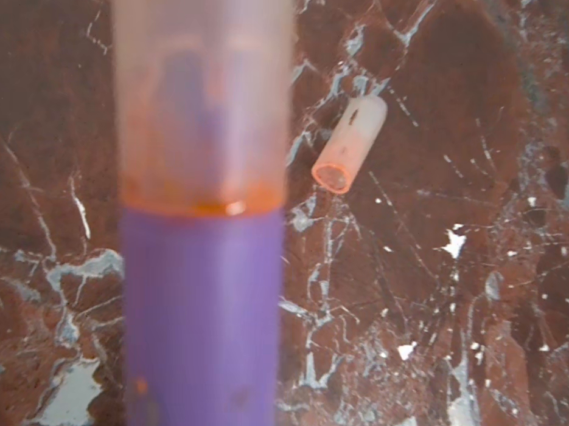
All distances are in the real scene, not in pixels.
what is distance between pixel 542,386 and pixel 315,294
Roughly 10.5 centimeters
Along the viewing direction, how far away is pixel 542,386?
Roughly 18.6 centimeters
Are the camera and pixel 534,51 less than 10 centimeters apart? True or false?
False
